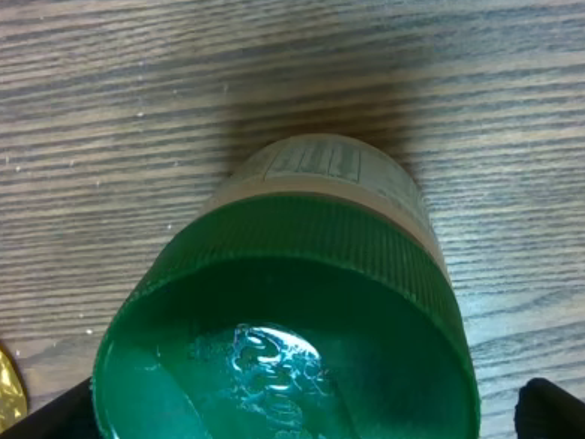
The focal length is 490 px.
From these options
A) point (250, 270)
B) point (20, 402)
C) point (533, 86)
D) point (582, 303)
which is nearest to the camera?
point (250, 270)

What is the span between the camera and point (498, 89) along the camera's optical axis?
5.30 inches

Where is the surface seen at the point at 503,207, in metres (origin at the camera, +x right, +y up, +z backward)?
(0.066, 0.004, -0.147)

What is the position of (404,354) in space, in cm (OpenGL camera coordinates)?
(1.7, -2.0, -7.2)

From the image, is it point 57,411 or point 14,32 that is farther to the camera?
point 14,32

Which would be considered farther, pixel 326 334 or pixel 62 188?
pixel 62 188

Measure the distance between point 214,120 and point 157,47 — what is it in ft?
0.09

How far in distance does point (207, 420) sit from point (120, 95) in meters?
0.11

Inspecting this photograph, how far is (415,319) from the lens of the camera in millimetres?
70

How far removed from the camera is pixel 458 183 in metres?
0.15

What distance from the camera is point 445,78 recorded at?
13.6 cm

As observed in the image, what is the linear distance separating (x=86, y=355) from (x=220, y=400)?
0.13 metres

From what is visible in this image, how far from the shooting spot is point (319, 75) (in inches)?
5.54

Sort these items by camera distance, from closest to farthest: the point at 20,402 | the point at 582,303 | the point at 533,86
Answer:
1. the point at 533,86
2. the point at 582,303
3. the point at 20,402

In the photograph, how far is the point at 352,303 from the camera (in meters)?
0.07

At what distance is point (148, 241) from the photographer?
16.9cm

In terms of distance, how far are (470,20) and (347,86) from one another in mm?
38

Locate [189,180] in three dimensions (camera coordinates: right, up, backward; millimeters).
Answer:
(-32, 12, -158)

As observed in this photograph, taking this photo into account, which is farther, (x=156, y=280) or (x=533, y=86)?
(x=533, y=86)

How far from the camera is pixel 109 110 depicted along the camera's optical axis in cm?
15.4

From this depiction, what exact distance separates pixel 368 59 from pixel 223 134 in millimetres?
49

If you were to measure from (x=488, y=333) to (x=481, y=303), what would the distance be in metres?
0.01

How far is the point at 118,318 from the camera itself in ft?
0.25
